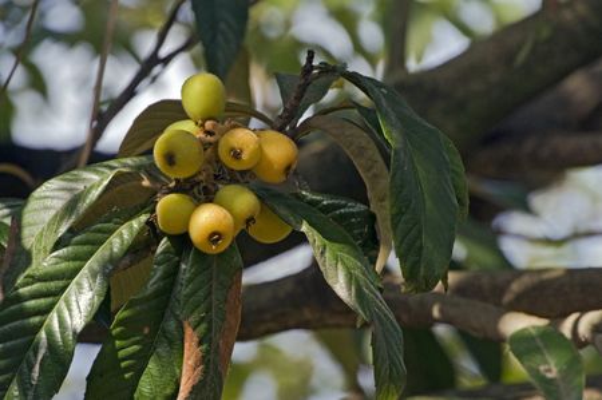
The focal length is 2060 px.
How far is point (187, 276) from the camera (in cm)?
145.7
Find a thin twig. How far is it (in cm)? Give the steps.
Pixel: (296, 94)
Edges: (280, 130), (315, 54)
Apparent size = sqrt((315 - 280)^2 + (130 - 54)^2) = 84 px
Real size: about 6.2 cm
Distance = focal length * real size / apparent size = 2060 * 6.2 / 84 = 152.0 cm
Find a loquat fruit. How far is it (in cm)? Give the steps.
Pixel: (212, 228)
Edges: (206, 204), (216, 253)
Apparent size = sqrt((216 - 206)^2 + (253 - 204)^2) = 50 px
Real size: about 3.4 cm
Distance = focal length * real size / apparent size = 2060 * 3.4 / 50 = 140.1 cm
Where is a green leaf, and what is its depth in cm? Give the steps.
Pixel: (415, 187)
Edges: (383, 83), (436, 284)
Apparent size = sqrt((436 - 383)^2 + (284 - 83)^2) = 208 px
Real size: about 14.7 cm
Distance = focal length * real size / apparent size = 2060 * 14.7 / 208 = 145.6 cm
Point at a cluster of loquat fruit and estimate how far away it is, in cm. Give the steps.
Pixel: (218, 171)
Edges: (198, 74), (229, 245)
Apparent size = sqrt((229 - 198)^2 + (245 - 74)^2) = 174 px
Real size: about 12.1 cm
Distance = focal length * real size / apparent size = 2060 * 12.1 / 174 = 143.3 cm
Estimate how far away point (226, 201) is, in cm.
142.5
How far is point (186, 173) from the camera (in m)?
1.433
